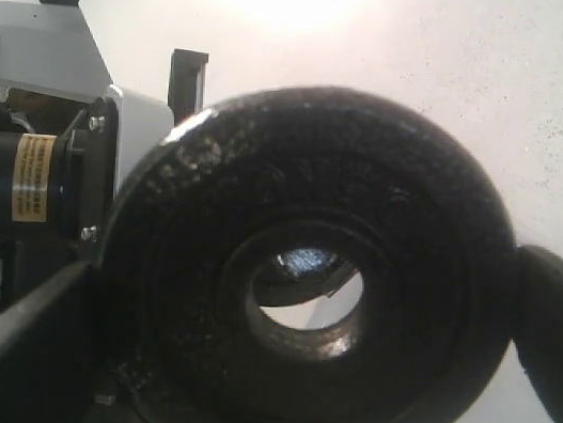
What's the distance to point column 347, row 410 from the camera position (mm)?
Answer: roughly 65 millimetres
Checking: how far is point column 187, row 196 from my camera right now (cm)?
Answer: roughly 9.4 centimetres
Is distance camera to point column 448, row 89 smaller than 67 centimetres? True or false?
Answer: true
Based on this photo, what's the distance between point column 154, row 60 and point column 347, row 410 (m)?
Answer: roughly 0.733 metres
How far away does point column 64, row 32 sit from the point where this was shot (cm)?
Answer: roughly 129.8 centimetres
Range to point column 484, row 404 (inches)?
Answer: roughly 12.7 inches
